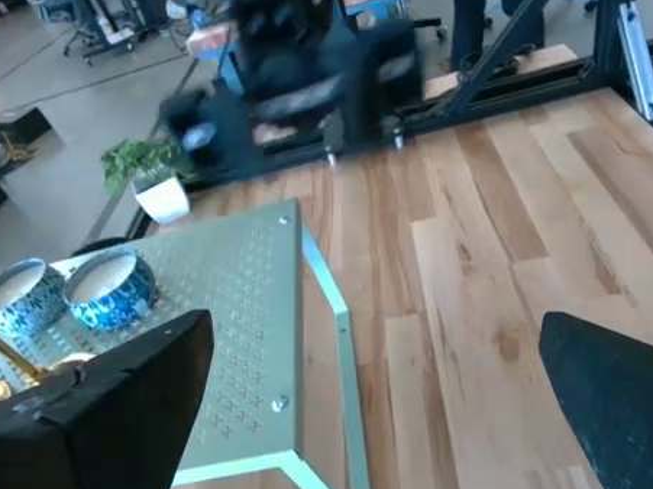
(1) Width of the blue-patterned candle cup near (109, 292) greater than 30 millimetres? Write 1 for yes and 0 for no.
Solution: 1
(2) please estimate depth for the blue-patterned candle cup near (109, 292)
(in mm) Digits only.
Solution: 330
